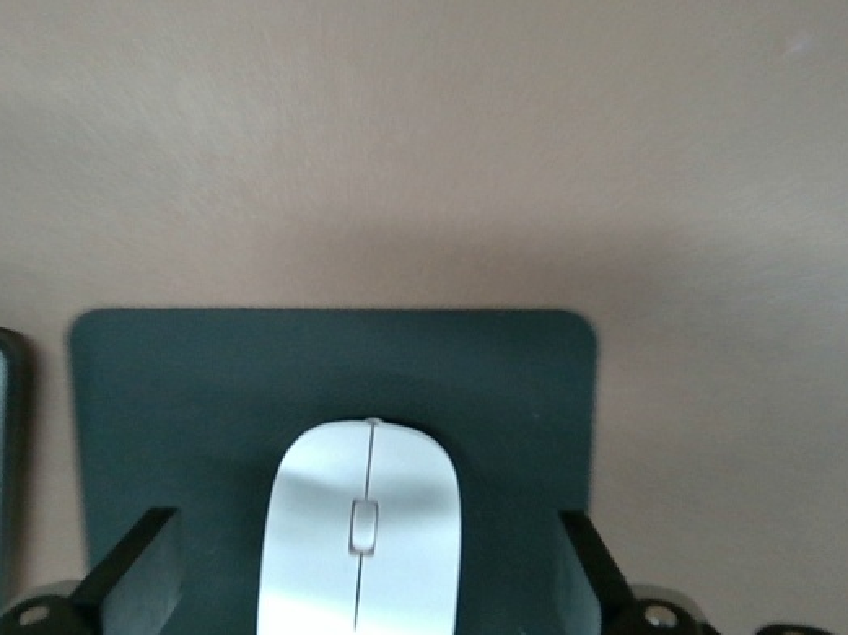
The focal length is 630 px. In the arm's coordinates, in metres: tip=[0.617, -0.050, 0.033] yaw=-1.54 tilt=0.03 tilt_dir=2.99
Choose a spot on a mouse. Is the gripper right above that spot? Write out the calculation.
Mouse: pixel (363, 503)
Where the gripper would land: (372, 509)
Offset right in the picture: about -0.002 m
Offset up in the picture: about 0.002 m
Picture right, in the arm's axes = (cos(yaw), sin(yaw)) = (cos(-1.54), sin(-1.54)) = (0.031, -1.000)
Picture up, in the arm's axes = (-sin(yaw), cos(yaw)) = (1.000, 0.031)
Move = offset right * picture right + offset up * picture up = -0.002 * (0.031, -1.000) + 0.002 * (1.000, 0.031) = (0.002, 0.002) m
New position = tip + move = (0.617, -0.050) + (0.002, 0.002) = (0.619, -0.048) m
Length of the move = sqrt(0.002^2 + 0.002^2) = 0.003 m
Lined up (within 0.02 m)? 0.003 < 0.02, so yes
